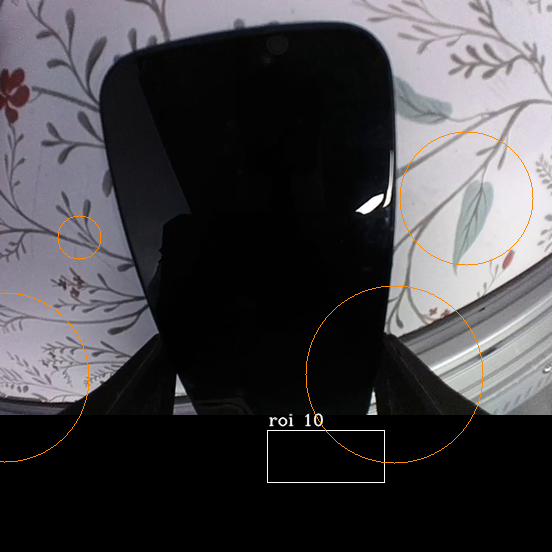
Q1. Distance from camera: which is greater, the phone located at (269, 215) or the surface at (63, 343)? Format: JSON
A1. {"estimate": "surface at (63, 343)"}

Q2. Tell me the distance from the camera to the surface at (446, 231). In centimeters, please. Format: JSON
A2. {"estimate_cm": 8.5}

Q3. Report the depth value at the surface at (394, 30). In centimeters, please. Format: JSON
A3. {"estimate_cm": 6.5}

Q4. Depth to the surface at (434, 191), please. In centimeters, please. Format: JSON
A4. {"estimate_cm": 8.0}

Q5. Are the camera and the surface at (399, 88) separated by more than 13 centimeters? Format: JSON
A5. {"estimate": false}

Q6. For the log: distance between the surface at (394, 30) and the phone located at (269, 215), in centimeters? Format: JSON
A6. {"estimate_cm": 6.0}

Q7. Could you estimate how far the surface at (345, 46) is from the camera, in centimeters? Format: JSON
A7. {"estimate_cm": 6.4}

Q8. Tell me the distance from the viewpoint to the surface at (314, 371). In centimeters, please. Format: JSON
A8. {"estimate_cm": 9.0}

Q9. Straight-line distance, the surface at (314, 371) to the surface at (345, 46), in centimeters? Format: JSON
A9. {"estimate_cm": 10.0}

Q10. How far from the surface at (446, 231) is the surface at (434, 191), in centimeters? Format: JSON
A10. {"estimate_cm": 1.6}

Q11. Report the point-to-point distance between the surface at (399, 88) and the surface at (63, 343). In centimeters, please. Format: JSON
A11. {"estimate_cm": 15.8}

